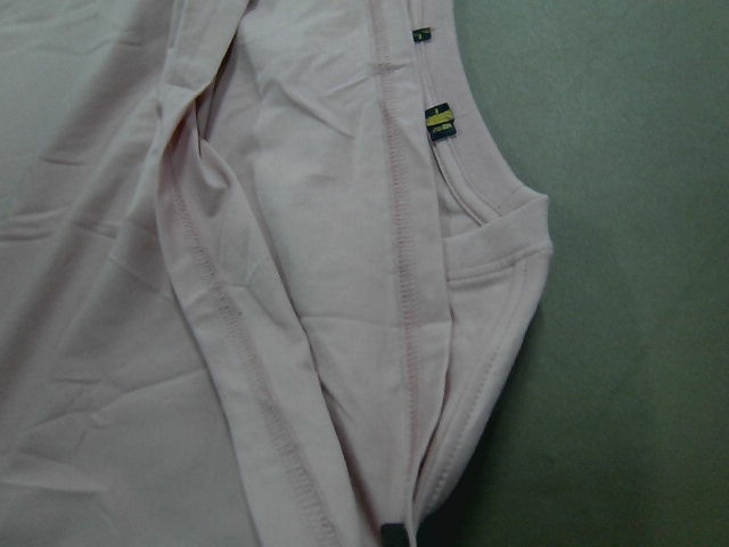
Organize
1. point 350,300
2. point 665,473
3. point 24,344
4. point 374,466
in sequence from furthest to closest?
point 24,344 → point 350,300 → point 374,466 → point 665,473

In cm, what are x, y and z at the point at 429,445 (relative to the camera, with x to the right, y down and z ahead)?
(2.5, 6.7, 20.4)

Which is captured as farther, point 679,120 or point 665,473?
point 679,120

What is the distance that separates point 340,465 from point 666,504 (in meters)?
0.115

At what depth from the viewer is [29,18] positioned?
0.325 meters

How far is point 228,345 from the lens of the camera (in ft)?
0.782

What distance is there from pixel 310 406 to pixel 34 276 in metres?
0.158

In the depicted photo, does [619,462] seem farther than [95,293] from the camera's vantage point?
No

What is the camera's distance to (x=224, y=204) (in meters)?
0.259

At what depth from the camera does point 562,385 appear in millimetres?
195

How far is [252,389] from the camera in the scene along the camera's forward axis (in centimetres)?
22.8

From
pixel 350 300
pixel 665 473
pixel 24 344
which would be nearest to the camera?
pixel 665 473

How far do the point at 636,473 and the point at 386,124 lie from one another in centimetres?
17.5

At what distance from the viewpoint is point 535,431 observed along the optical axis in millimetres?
193

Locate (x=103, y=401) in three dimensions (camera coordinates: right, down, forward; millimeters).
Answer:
(-120, 59, 241)

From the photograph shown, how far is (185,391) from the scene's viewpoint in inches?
9.61

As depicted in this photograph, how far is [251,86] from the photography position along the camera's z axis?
27.0cm

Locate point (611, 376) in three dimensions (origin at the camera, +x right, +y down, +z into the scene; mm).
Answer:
(89, 38, 192)

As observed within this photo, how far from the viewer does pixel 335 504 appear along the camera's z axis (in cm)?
20.0

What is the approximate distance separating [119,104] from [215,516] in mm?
218

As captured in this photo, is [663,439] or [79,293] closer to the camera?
[663,439]

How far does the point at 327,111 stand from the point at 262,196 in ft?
0.169

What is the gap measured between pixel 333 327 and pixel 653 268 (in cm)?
12.9
